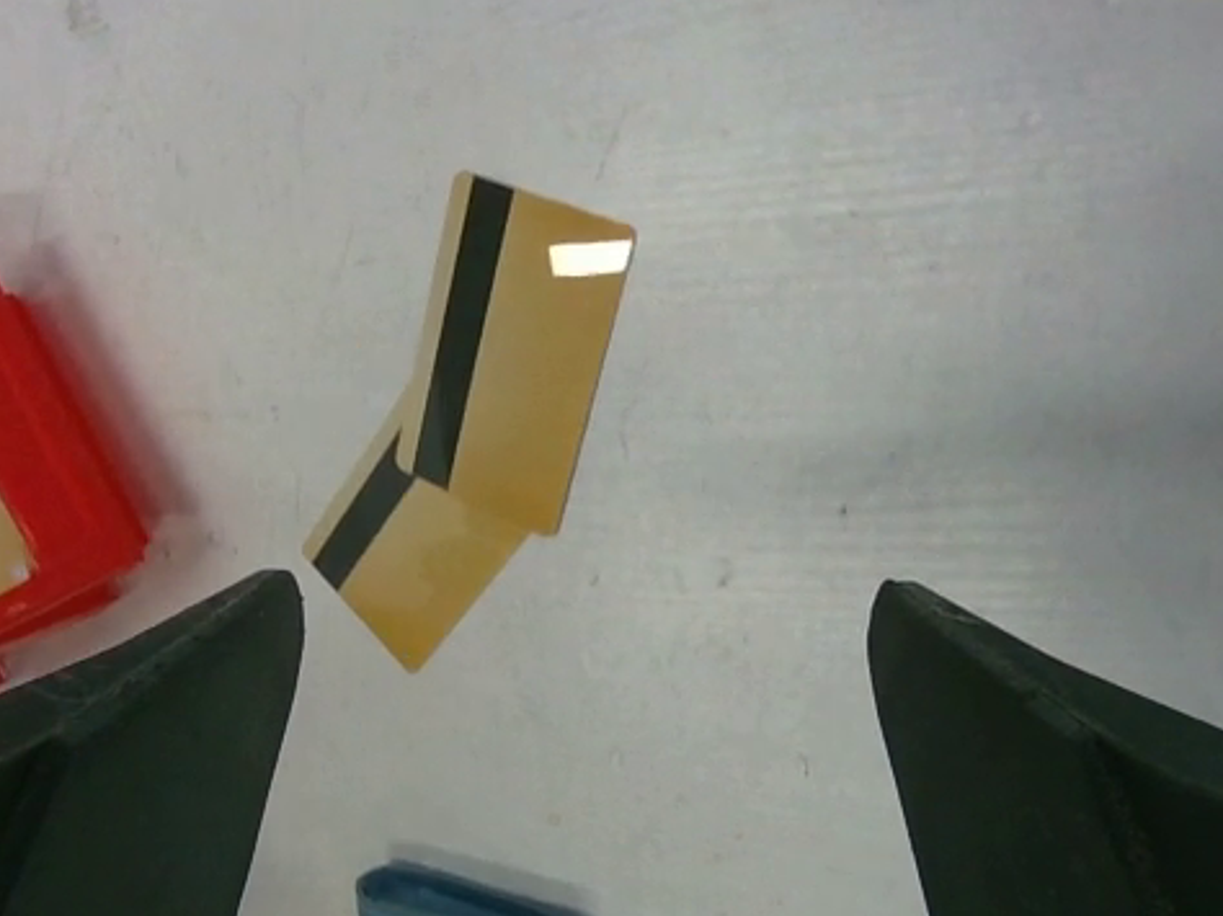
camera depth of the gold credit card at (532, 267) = 10.2 in
